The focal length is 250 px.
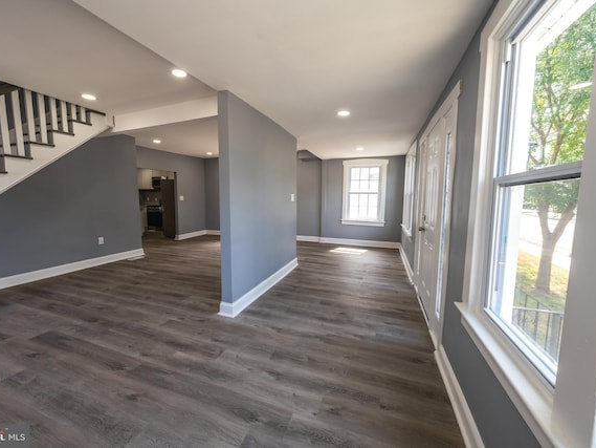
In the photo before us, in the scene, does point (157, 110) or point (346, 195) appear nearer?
point (157, 110)

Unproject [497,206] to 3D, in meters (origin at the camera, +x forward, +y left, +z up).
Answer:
(1.32, -1.02, 0.09)

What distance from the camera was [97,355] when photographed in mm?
1984

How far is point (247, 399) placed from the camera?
1604mm

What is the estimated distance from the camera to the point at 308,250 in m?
6.03

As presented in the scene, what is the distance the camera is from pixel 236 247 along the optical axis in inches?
107

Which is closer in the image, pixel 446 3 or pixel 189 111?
pixel 446 3

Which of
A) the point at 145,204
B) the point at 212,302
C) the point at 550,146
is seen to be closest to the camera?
the point at 550,146

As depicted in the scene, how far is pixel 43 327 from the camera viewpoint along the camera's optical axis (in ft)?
7.70

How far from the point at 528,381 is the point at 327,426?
1012 millimetres

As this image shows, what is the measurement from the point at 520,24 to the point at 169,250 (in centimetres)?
626

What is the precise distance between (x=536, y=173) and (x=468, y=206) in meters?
0.56

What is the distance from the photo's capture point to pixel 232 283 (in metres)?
2.69

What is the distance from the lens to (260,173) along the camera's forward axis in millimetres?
3161

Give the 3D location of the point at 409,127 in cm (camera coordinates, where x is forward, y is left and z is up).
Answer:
(371, -161, 141)

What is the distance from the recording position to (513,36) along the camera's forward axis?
122 centimetres

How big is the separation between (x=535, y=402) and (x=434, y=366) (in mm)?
1243

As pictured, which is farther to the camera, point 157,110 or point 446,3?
point 157,110

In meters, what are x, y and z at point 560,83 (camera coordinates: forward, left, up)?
(0.97, -0.99, 0.53)

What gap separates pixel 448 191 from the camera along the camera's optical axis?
2.00m

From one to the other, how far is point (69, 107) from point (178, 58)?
8.63 feet

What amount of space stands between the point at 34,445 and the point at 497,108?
2941 millimetres

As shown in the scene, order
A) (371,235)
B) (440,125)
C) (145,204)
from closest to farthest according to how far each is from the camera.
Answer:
(440,125), (371,235), (145,204)
